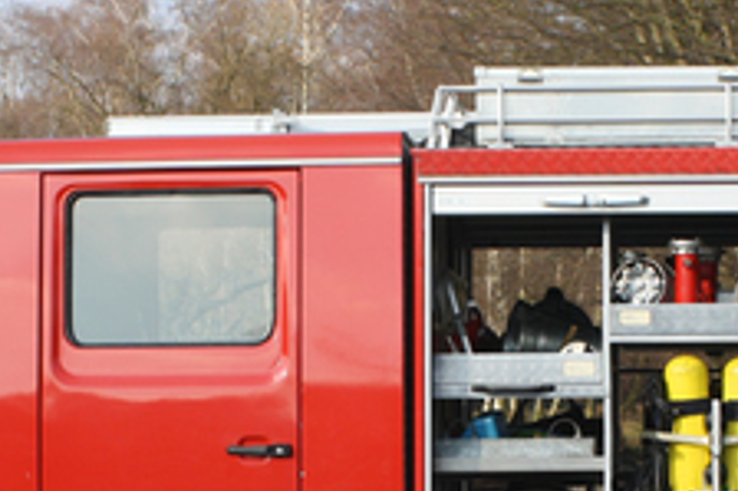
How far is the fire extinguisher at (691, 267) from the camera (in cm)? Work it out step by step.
Edge pixels: (694, 238), (694, 303)
Actual size ≈ 24.9 cm
Apparent size = 303 - 238 = 65 px
Focal length ≈ 1950 px
Depth = focal length × actual size / apparent size = 1950 × 24.9 / 65 = 747.0 cm
